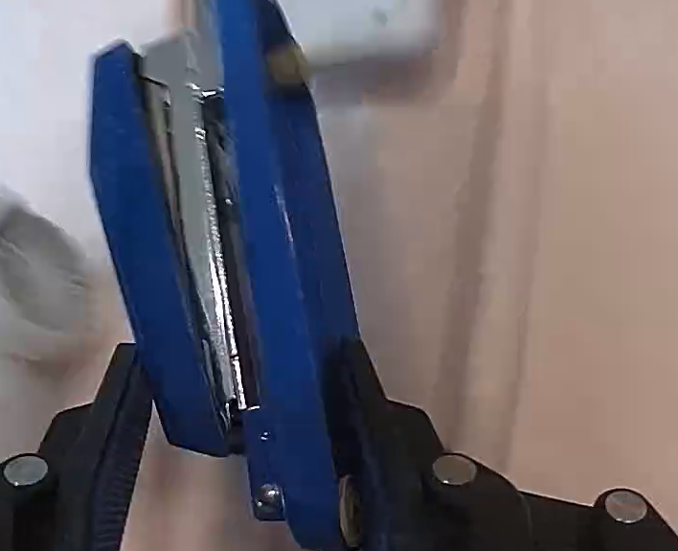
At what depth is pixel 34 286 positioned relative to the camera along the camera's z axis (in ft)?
0.68

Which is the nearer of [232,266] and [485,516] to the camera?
[485,516]

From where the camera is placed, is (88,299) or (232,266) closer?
(232,266)

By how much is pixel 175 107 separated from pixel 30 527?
82mm

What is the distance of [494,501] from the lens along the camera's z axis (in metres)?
0.07

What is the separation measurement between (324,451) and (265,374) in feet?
0.06

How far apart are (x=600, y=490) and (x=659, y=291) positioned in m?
0.04

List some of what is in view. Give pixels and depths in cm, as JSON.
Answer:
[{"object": "blue stapler", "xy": [230, 208], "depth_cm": 10.9}]

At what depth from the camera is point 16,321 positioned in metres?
0.20

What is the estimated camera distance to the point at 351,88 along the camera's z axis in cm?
19.3

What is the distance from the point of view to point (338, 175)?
18.0 centimetres

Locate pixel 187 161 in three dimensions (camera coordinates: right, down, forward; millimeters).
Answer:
(-29, -22, 110)

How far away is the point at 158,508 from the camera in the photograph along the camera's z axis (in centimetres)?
17.2

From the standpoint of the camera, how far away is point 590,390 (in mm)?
123

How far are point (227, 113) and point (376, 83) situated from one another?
93 millimetres

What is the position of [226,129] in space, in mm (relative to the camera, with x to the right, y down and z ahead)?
(-21, -27, 109)

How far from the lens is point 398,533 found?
0.232 ft

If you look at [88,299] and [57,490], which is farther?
[88,299]
